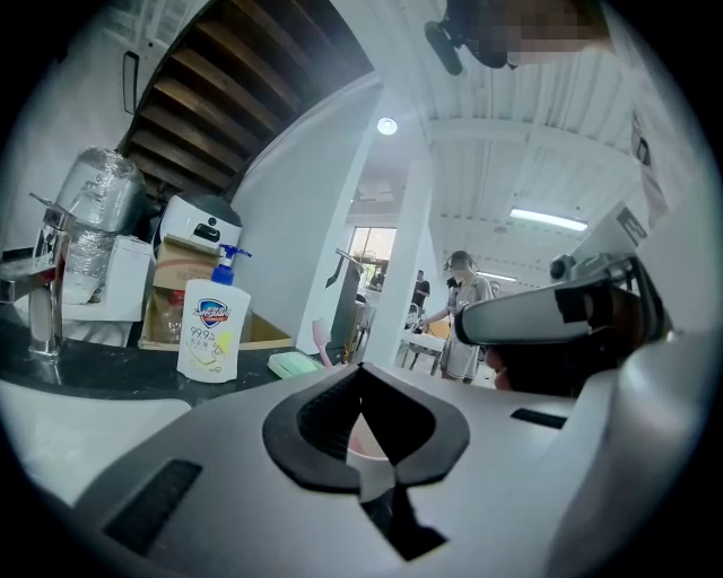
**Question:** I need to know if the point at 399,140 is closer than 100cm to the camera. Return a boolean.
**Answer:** False

